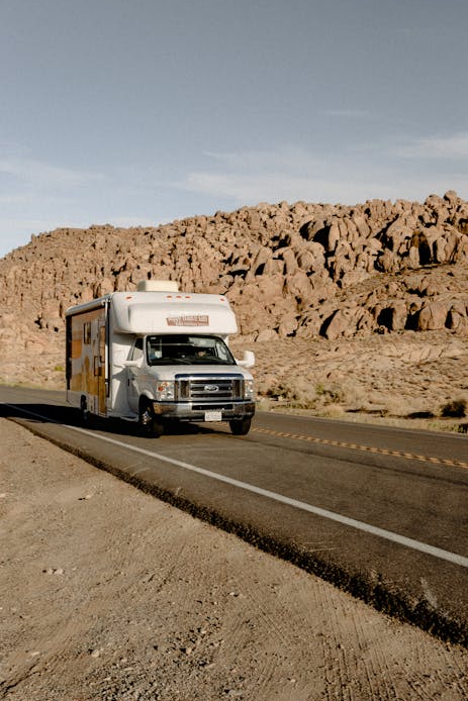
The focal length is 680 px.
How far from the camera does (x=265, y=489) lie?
8.51m

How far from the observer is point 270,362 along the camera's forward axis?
5433 cm

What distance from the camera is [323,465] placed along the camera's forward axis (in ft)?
34.5

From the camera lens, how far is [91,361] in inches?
637

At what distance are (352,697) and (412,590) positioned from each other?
1626 millimetres

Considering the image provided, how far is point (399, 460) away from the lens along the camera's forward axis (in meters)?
11.1

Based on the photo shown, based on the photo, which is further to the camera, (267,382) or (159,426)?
(267,382)

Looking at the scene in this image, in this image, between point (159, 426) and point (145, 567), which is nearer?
point (145, 567)

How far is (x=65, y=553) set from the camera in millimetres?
6020

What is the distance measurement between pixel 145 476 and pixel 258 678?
6004mm

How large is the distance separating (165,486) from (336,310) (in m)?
57.9

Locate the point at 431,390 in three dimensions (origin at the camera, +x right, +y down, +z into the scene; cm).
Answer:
(1045, 212, 3584)

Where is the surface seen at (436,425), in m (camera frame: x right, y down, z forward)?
(5.97, 2.23, 19.98)

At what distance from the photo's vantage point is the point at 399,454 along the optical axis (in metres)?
11.9

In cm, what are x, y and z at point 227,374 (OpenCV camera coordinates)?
(-12, 48, 1365)

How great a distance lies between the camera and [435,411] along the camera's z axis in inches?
1016

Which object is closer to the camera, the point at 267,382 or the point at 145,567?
the point at 145,567

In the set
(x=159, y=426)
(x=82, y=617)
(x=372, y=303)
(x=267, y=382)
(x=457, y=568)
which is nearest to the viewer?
(x=82, y=617)

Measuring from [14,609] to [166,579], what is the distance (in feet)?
3.74

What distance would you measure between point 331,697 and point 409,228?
258 ft

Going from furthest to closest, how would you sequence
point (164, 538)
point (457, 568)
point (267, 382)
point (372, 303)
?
point (372, 303), point (267, 382), point (164, 538), point (457, 568)

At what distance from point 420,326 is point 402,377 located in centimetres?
1696

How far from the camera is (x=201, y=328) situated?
1468cm
